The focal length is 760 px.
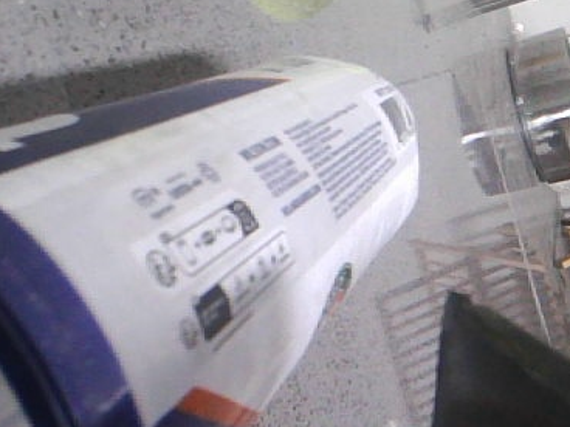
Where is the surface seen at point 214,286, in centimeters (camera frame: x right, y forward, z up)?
(-1.1, 11.7, -1.1)

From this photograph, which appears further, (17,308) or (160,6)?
(160,6)

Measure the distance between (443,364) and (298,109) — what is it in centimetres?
8.6

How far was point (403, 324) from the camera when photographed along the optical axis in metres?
0.448

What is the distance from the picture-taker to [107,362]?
0.091 metres

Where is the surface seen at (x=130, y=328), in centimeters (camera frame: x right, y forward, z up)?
(-2.0, 9.6, -1.5)

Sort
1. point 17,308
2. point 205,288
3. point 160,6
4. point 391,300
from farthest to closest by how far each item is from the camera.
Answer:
point 391,300, point 160,6, point 205,288, point 17,308

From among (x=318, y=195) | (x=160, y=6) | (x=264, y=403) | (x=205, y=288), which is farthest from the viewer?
(x=160, y=6)

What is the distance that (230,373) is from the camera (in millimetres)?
117

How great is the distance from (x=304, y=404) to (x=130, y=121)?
20.4cm

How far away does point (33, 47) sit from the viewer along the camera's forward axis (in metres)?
0.203

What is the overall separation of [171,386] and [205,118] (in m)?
0.063

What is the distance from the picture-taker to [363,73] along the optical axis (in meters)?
0.235

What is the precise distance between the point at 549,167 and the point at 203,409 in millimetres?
1109

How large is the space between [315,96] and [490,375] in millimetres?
110

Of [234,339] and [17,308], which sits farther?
[234,339]

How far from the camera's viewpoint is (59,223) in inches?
3.75

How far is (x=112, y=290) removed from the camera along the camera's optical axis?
0.096 meters

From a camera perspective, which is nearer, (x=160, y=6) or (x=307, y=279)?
(x=307, y=279)

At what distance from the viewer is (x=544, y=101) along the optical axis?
1097 millimetres

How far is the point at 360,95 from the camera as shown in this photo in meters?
0.218

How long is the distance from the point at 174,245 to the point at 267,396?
40 millimetres

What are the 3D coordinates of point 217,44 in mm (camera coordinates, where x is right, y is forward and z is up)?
(-28, 308, 70)
